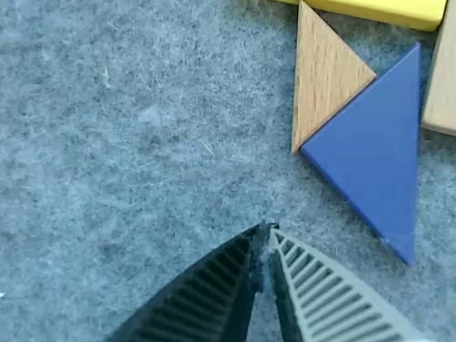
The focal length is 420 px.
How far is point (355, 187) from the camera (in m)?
0.123
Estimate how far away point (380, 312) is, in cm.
8.9
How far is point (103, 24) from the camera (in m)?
0.143
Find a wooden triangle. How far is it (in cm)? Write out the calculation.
Pixel: (331, 74)
Opposite edges: (295, 76), (373, 80)
Span in pixels = sqrt((373 - 295)^2 + (80 - 76)^2) = 78 px
Real span ≈ 2.3 cm
Distance from the camera = focal length * real span / span in pixels = 420 * 2.3 / 78 = 12.4 cm
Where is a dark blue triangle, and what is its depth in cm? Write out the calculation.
Pixel: (363, 150)
Opposite edges: (301, 150), (416, 154)
Span in pixels = sqrt((416 - 301)^2 + (154 - 150)^2) = 115 px
Real span ≈ 3.3 cm
Distance from the camera = focal length * real span / span in pixels = 420 * 3.3 / 115 = 12.1 cm
